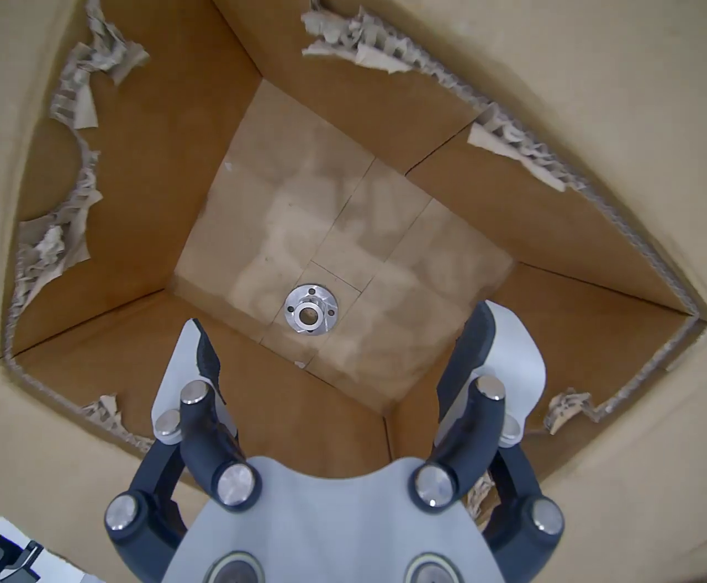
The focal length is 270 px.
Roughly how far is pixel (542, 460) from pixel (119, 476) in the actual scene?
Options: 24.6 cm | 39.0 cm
24.6 cm

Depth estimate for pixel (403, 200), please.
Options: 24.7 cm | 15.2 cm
24.7 cm

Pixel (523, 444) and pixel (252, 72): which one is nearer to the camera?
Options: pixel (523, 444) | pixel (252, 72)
pixel (523, 444)

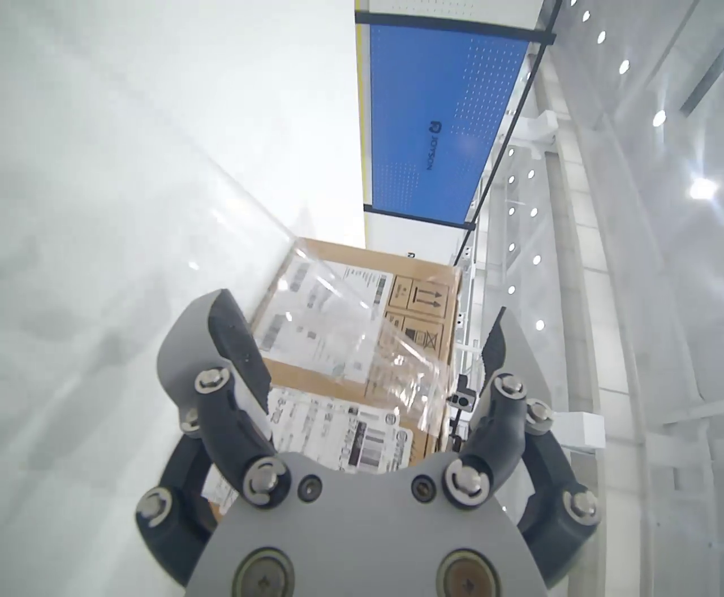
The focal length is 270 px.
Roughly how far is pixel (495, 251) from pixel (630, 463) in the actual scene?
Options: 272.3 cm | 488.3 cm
488.3 cm

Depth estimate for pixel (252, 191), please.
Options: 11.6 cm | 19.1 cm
19.1 cm

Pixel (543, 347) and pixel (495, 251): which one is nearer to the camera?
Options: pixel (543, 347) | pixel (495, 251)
pixel (543, 347)

